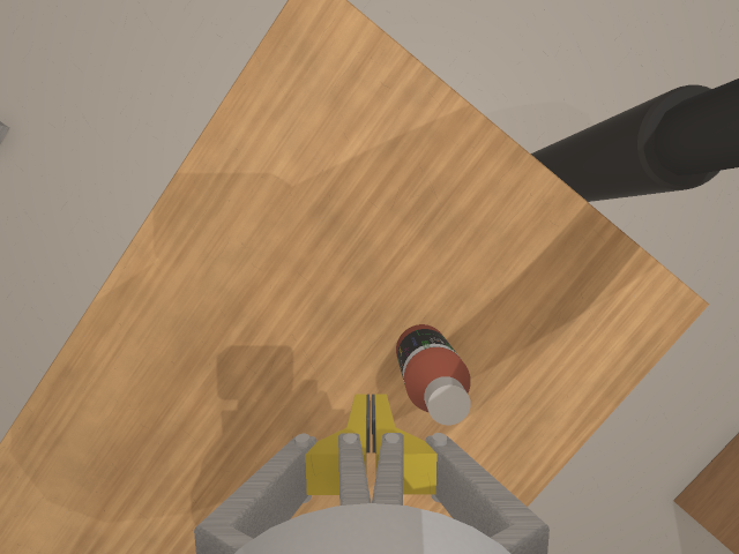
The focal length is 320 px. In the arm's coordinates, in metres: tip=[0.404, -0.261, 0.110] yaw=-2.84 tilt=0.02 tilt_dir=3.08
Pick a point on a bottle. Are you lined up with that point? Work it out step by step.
Bottle: at (433, 374)
Going straight down, the gripper lands at: (365, 306)
Gap right in the image ≈ 0.049 m
Gap up in the image ≈ -0.030 m
Image right, in the arm's axes = (cos(yaw), sin(yaw)) = (cos(-2.84), sin(-2.84)) = (-0.955, -0.297)
Image up, in the arm's axes = (-sin(yaw), cos(yaw)) = (0.297, -0.955)
Move = gap right × image right + gap up × image up = 0.049 × (-0.955, -0.297) + (-0.030) × (0.297, -0.955) = (-0.056, 0.014) m
Target = tip + move = (0.404, -0.261) + (-0.056, 0.014) = (0.348, -0.247) m
Length of the move = √((-0.056)² + 0.014²) = 0.058 m
Lined up (within 0.02 m)? 0.058 ≥ 0.02, so no
